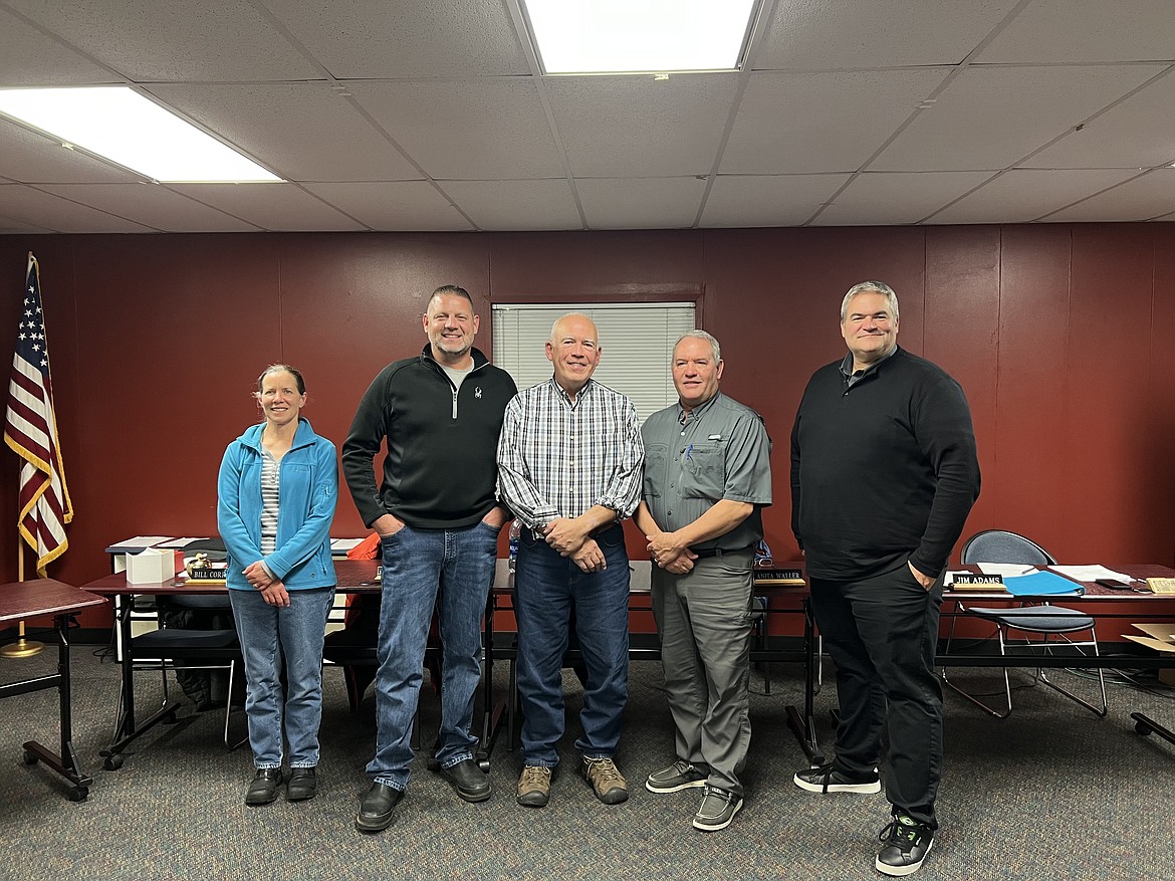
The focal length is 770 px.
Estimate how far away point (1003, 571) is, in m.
3.71
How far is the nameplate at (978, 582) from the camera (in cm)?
341.4
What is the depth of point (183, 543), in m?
5.09
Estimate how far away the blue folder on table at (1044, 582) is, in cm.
337.3
